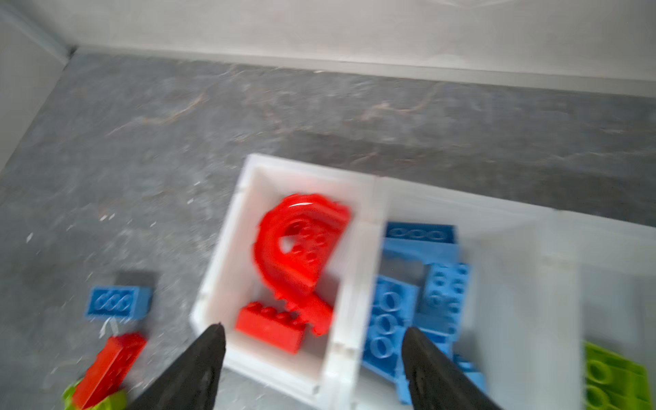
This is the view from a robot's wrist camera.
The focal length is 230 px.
What depth would a depth sensor at the camera report for the surface at (532, 347)? Use cm.
Answer: It's about 14.2 cm away.
Is the surface at (82, 171) at a shallower depth than the containers at (354, 284)? Write 1 for yes and 0 for no.
Answer: 0
Of the two, the surface at (92, 140) and the surface at (367, 128), which one is farther back?
Answer: The surface at (92, 140) is further away.
Estimate how far the surface at (234, 128) lies from the containers at (354, 284) in the physical scene. Use cm.
Answer: Looks like 26.8 cm.
